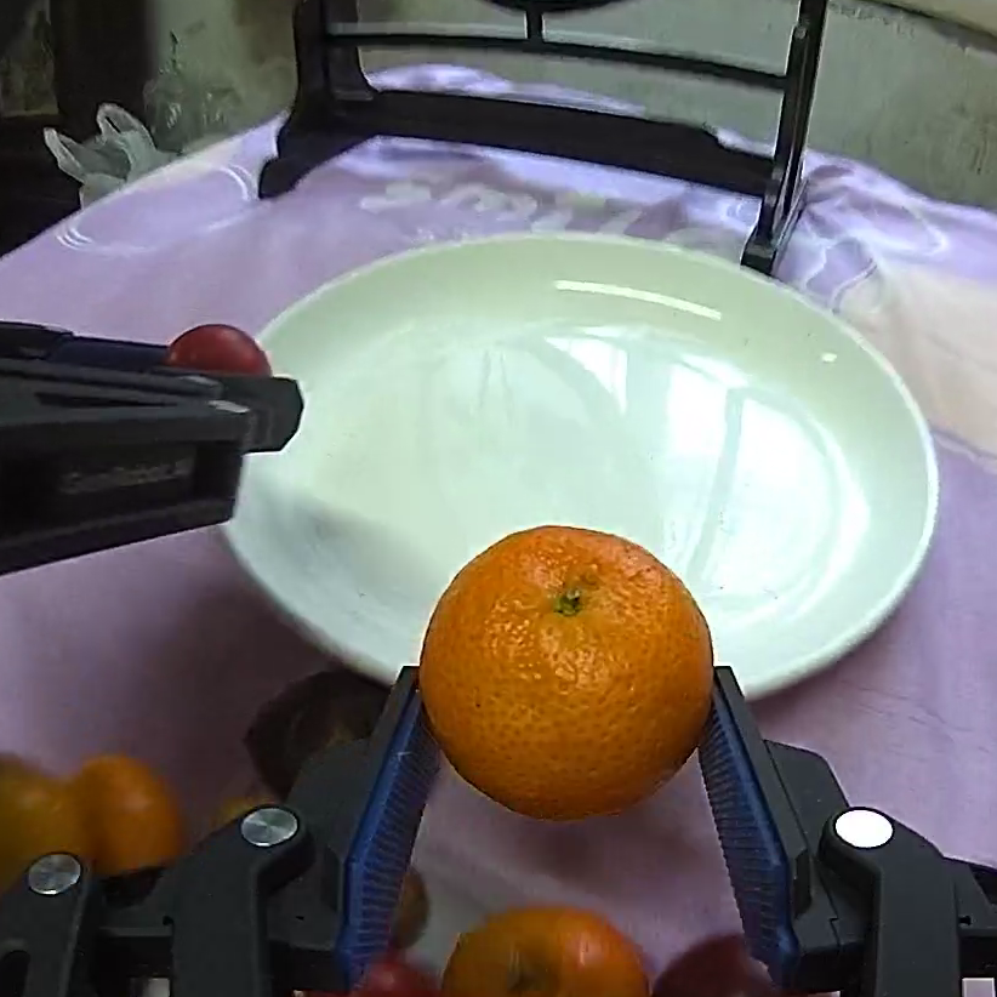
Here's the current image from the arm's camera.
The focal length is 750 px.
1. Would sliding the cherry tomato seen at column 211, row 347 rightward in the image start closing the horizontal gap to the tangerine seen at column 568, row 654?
yes
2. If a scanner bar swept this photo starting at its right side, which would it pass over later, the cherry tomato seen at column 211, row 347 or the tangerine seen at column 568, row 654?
the cherry tomato
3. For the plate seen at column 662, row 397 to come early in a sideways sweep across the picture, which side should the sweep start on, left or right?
right
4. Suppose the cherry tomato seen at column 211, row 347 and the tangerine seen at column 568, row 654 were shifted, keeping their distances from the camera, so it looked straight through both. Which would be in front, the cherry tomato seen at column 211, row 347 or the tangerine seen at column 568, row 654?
the tangerine
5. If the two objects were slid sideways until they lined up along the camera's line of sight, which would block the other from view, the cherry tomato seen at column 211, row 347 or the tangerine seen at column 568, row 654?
the tangerine
